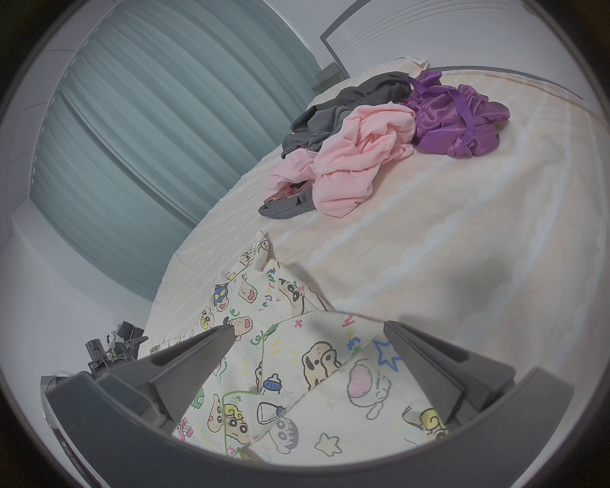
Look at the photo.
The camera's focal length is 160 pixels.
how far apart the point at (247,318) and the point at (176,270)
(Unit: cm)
About 81.9 centimeters apart.

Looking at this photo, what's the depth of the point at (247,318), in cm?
Its depth is about 20.1 centimeters.

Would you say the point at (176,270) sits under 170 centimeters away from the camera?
Yes.

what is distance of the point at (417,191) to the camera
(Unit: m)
Its depth is about 0.166 meters.

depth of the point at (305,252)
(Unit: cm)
Close to 22.2 centimeters.

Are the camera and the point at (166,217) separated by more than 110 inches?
No.

